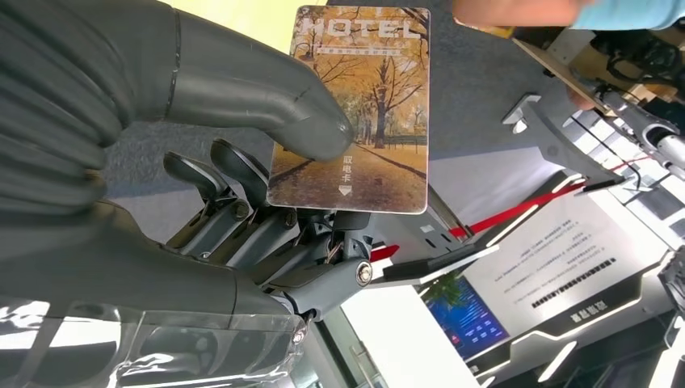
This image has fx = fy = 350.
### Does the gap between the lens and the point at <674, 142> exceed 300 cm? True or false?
False.

